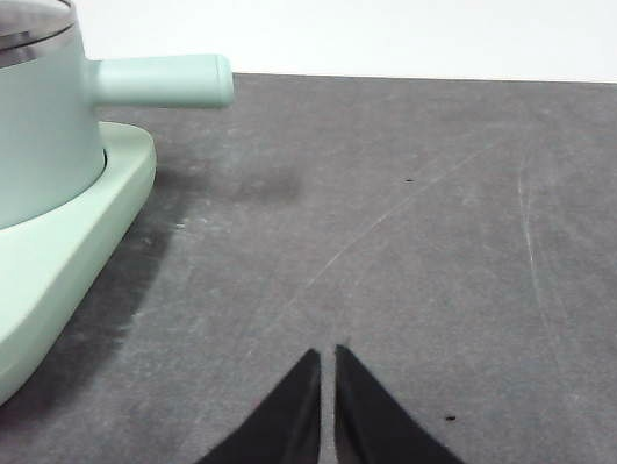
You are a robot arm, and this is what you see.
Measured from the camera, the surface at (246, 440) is 82 mm away.
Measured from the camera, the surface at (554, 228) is 384 mm away.
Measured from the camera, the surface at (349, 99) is 617 mm away.
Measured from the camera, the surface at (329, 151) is 496 mm away.
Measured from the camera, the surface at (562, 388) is 260 mm away.
